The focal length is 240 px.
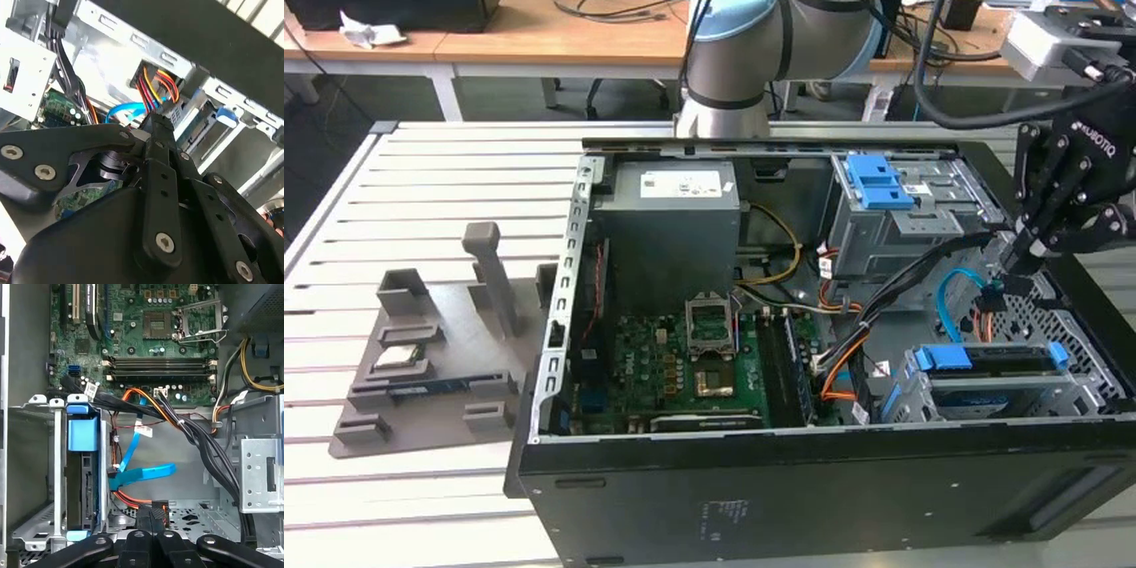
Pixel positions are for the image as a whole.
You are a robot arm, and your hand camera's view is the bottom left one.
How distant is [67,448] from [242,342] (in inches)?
11.27

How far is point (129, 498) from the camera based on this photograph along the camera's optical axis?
248mm

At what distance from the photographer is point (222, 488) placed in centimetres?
33.0

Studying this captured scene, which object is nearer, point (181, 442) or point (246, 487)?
point (246, 487)

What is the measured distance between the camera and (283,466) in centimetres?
19.5

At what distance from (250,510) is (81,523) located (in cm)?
14.0

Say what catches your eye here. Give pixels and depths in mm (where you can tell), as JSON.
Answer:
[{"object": "disk", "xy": [84, 484], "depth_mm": 198}, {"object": "blue flat cable", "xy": [146, 474]}]

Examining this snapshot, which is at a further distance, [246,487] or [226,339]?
[226,339]

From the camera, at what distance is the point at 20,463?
0.826 ft

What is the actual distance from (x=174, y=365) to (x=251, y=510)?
0.216 m

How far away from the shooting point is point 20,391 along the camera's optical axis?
0.758 ft

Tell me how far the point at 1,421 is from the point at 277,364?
37.3 cm

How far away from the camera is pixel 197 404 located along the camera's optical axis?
343 millimetres

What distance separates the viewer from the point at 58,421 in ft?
0.653

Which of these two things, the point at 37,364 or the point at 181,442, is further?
the point at 181,442

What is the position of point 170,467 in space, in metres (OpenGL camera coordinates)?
(0.026, -0.038, -0.216)

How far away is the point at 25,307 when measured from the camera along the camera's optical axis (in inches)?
9.67

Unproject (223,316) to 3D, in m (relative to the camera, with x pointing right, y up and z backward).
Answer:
(0.110, 0.149, -0.322)
